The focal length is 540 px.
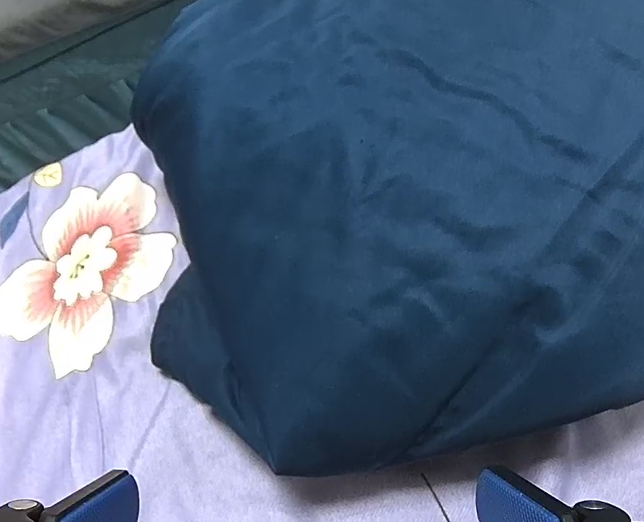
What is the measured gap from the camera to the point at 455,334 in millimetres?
199

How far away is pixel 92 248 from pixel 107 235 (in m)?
0.015

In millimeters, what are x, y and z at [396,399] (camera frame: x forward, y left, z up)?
(204, -30, -54)

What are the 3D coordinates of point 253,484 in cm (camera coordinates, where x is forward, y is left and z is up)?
(26.3, 3.6, -11.7)

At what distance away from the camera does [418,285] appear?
20.8 cm

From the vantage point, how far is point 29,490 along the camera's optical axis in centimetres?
29.0

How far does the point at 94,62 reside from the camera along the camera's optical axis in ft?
2.530

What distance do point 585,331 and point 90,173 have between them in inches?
15.18

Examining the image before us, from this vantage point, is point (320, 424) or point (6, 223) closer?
point (320, 424)

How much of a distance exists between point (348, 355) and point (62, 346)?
229 mm

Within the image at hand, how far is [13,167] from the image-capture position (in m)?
0.970

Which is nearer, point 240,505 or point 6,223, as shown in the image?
point 240,505

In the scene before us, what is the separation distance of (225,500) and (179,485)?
31 millimetres

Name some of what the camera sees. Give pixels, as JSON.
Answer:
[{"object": "large dark blue velvet garment", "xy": [468, 201]}]

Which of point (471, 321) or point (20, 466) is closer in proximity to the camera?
point (471, 321)

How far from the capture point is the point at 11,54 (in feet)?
2.412

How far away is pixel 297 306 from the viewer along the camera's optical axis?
0.761 feet

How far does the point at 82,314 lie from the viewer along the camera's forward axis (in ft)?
1.137
